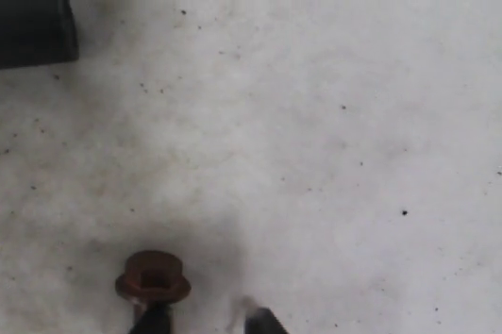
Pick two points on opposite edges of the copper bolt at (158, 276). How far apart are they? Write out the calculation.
Real size ≈ 1.9 cm
Edge pixels: (115, 288), (182, 270)
Apparent size = √((182 − 115)² + (288 − 270)²) = 69 px
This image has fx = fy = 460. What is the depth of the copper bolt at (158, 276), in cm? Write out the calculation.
Depth = focal length × real size / apparent size = 460 × 1.9 / 69 = 12.7 cm
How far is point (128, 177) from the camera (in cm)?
13.1
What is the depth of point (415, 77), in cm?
13.6
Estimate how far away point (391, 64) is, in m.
0.135
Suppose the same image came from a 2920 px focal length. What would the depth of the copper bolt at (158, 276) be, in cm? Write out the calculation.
Depth = focal length × real size / apparent size = 2920 × 1.9 / 69 = 80.4 cm
